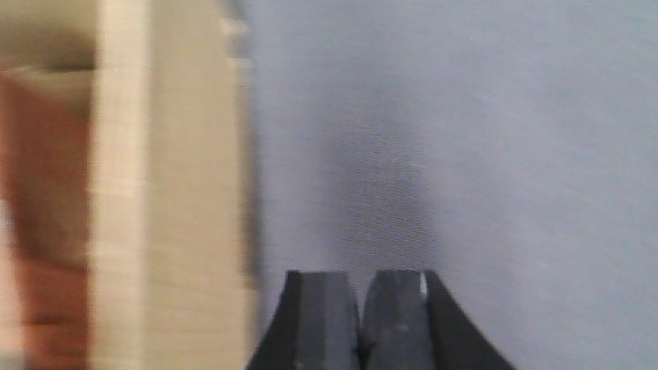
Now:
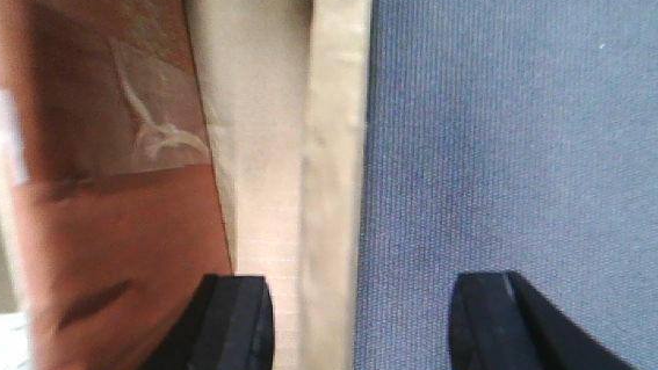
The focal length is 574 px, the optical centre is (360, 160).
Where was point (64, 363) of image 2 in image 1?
[34, 324]
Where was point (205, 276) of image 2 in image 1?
on the gripper
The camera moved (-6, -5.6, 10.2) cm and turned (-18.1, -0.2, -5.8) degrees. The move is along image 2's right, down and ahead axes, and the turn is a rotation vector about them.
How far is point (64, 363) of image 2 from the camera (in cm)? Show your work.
Same point in image 1: (34, 324)
Lens distortion: small
Corrected for the turn = (34, 324) rotated by (18.1, 0.2, 5.8) degrees = (41, 106)
Disparity in y = 106 - 363 = -257 px
Pixels from centre = 106 - 160 = -54 px
Depth = (focal length × move down - pixels from centre × move ahead) / disparity = (574 × (-5.6) - (-54) × 10.2) / (-257) = (-3214.4 - (-550.8)) / (-257) = -2663.6 / (-257) = 10.4 cm
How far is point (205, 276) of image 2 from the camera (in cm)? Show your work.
Same point in image 1: it moves with the camera, so can't triangulate
Depth ≈ 11.4 cm
